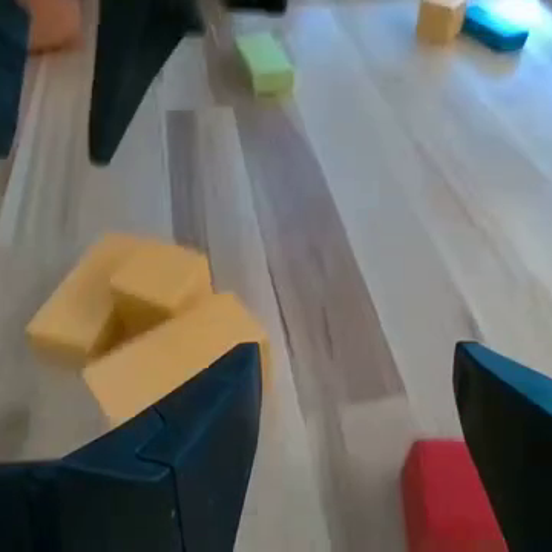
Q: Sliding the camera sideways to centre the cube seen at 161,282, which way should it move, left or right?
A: left
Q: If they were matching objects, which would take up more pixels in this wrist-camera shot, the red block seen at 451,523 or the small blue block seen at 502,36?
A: the red block
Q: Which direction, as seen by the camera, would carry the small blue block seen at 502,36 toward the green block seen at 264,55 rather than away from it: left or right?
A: left
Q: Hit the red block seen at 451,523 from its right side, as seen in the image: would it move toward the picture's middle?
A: yes
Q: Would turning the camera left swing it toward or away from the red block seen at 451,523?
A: away from
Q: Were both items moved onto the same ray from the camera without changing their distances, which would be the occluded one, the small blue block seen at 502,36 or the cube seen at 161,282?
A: the small blue block
